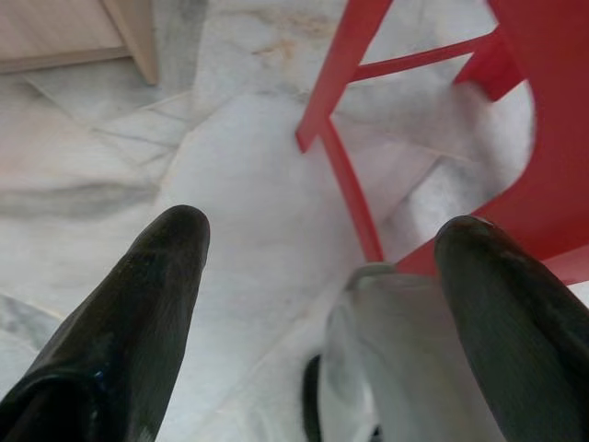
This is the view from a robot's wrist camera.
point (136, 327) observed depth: 5.9 cm
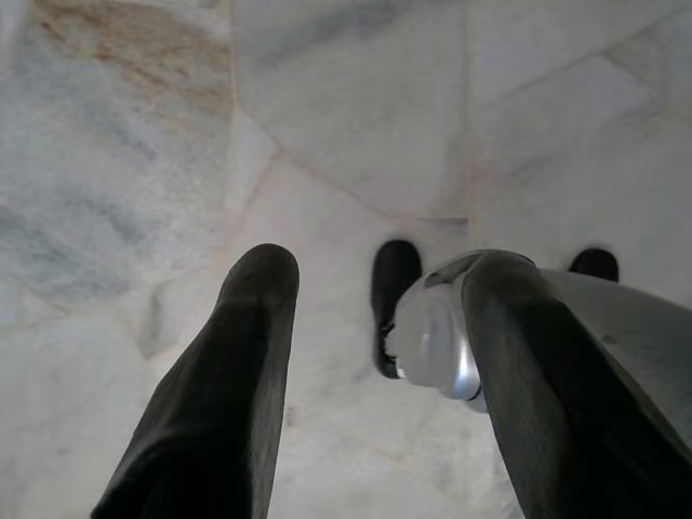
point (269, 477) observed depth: 7.6 cm
